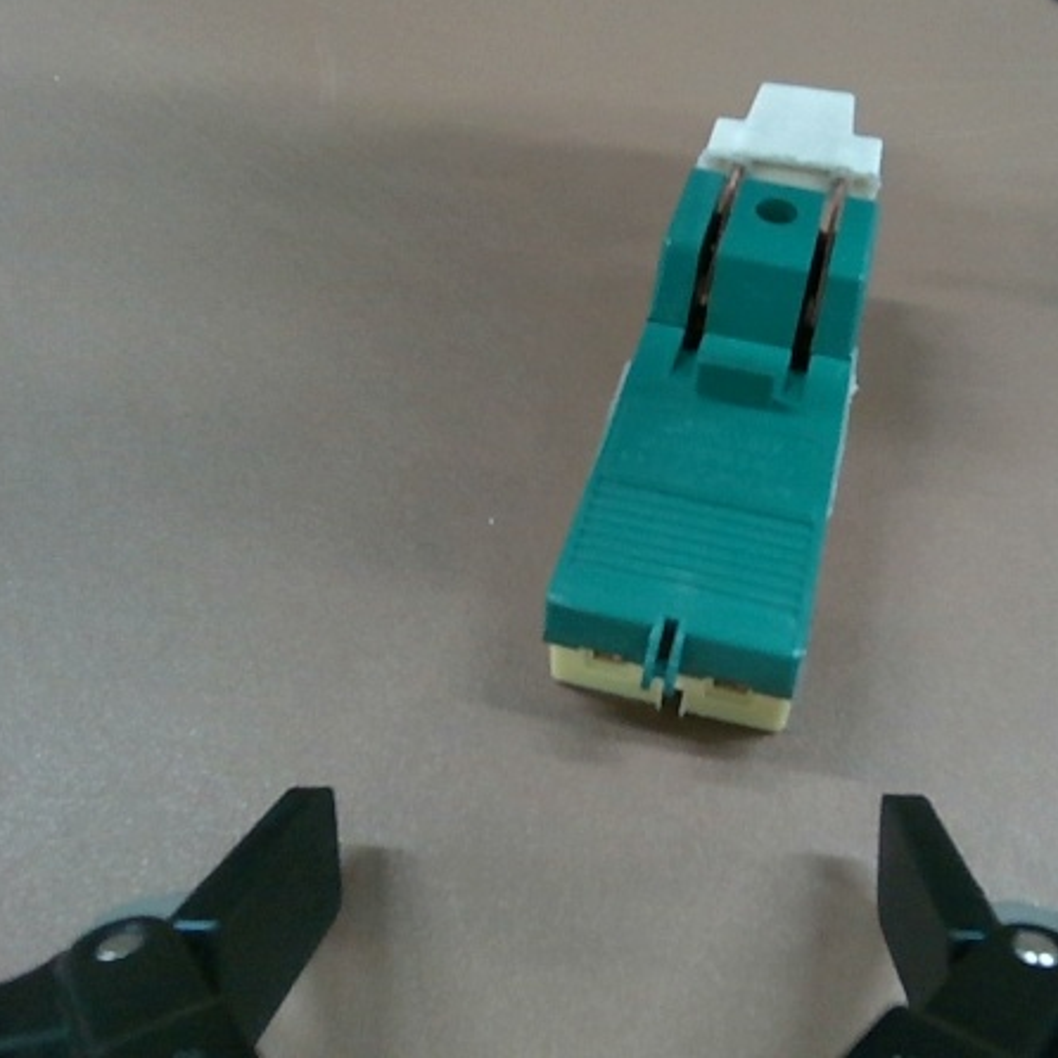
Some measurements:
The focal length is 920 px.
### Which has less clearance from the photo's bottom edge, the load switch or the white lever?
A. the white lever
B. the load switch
B.

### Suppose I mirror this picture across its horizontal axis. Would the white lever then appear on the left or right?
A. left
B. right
B.

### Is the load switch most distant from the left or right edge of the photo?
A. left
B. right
A.

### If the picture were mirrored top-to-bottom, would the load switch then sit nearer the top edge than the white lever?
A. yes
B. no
A.

